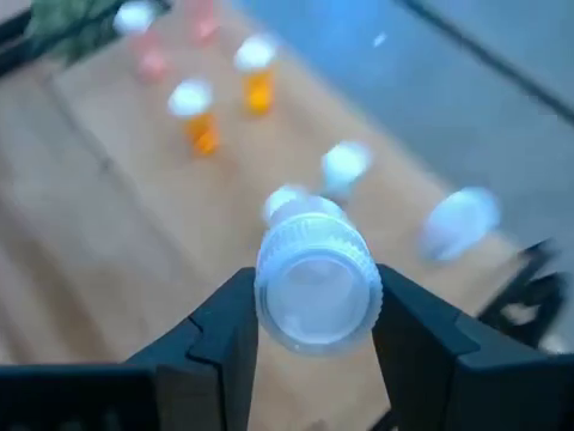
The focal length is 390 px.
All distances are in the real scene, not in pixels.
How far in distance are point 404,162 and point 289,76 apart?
0.439 feet

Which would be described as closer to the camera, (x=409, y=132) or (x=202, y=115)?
(x=202, y=115)

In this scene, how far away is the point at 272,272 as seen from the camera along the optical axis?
0.088 meters

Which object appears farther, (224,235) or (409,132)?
(409,132)

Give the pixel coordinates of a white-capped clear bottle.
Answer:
(317, 289)

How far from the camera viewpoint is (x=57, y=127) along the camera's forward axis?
1.675ft

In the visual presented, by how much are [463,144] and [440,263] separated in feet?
4.302

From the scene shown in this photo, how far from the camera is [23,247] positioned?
44.4 cm

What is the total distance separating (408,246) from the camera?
30.2 cm

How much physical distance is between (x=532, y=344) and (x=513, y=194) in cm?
116.8

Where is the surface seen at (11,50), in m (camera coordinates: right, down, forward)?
(-0.400, -0.238, 0.544)

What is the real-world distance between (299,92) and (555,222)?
1.352m

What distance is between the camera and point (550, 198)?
1.380m

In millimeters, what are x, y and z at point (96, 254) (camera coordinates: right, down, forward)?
(-223, 45, 444)

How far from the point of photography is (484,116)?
1502mm

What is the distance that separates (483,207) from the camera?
0.245 m

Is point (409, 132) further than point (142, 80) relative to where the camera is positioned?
Yes

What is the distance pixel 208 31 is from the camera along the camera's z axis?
0.376 m
